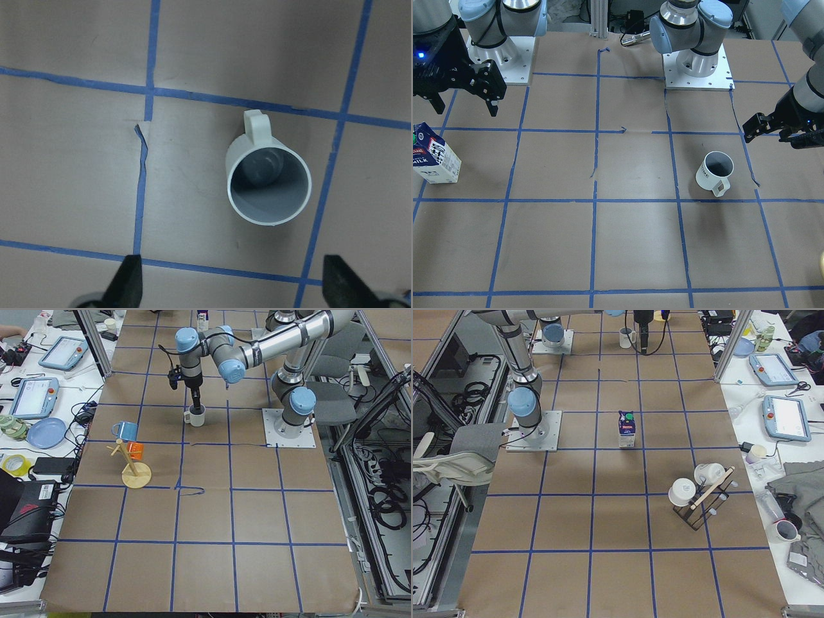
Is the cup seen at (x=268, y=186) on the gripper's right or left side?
right
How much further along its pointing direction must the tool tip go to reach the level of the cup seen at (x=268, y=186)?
approx. 22.2 cm
